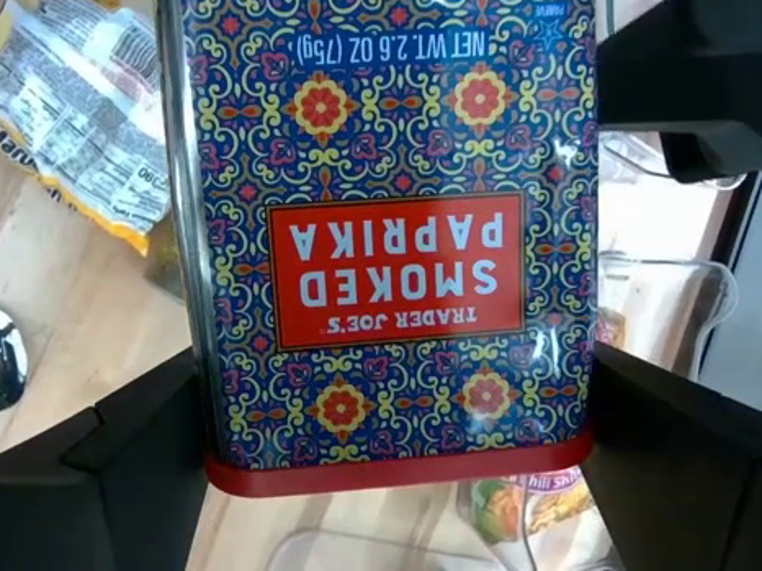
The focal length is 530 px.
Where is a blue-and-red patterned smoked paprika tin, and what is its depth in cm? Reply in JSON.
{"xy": [381, 128], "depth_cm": 7.5}
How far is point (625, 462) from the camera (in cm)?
8.9
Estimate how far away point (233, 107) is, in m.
0.073
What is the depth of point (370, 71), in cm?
7.3
